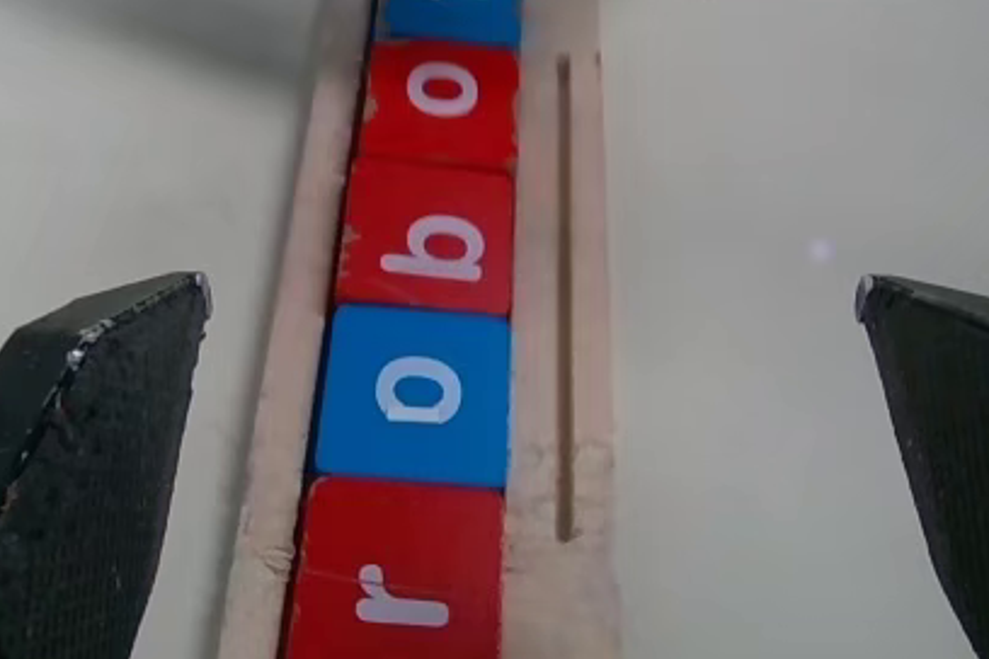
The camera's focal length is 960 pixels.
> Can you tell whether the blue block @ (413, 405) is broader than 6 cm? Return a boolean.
false
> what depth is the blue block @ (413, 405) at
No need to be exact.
It's about 16 cm away.
